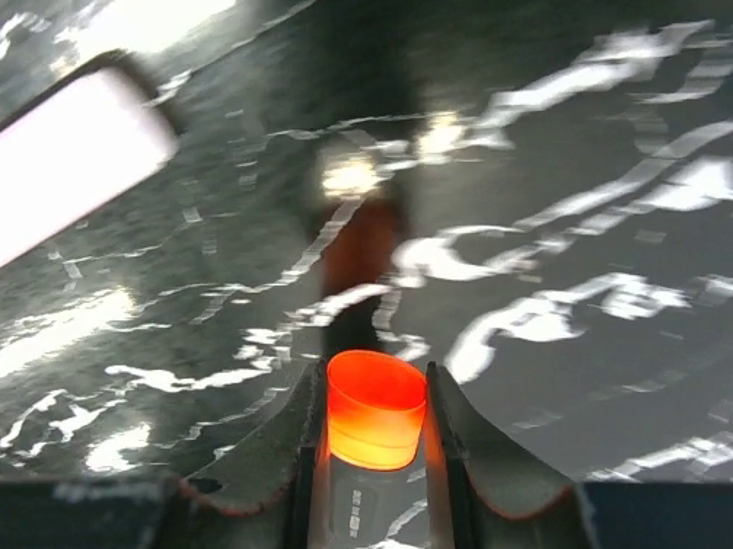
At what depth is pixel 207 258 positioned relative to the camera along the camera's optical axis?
16.1cm

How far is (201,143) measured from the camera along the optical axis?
0.456 feet

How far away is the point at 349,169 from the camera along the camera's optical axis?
14.6cm

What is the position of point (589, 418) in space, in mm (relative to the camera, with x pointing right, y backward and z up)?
(90, -223, -58)

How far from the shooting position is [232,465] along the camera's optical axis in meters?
0.083

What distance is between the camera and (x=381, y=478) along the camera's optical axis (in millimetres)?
242

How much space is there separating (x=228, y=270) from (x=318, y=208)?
0.033 meters

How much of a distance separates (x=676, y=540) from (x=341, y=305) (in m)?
0.148

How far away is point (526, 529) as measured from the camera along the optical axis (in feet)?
0.141

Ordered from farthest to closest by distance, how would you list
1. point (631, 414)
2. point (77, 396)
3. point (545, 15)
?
1. point (631, 414)
2. point (77, 396)
3. point (545, 15)

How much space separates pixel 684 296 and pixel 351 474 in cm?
14.7

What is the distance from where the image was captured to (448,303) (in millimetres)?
178

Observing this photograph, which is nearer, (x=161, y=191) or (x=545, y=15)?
(x=545, y=15)

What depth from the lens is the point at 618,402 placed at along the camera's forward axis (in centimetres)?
21.8

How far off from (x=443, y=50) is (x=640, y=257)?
0.090 meters

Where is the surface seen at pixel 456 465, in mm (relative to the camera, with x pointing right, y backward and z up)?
(13, -83, -28)

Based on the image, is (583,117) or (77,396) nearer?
(583,117)

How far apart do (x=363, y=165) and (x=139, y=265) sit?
69 millimetres

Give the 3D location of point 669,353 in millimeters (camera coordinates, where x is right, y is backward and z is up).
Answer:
(110, -200, -28)

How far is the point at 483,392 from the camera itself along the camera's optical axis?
20.8 cm

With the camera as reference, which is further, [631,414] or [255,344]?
[631,414]

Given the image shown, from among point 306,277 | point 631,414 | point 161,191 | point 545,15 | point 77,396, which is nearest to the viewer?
point 545,15

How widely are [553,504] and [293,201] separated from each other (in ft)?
0.398
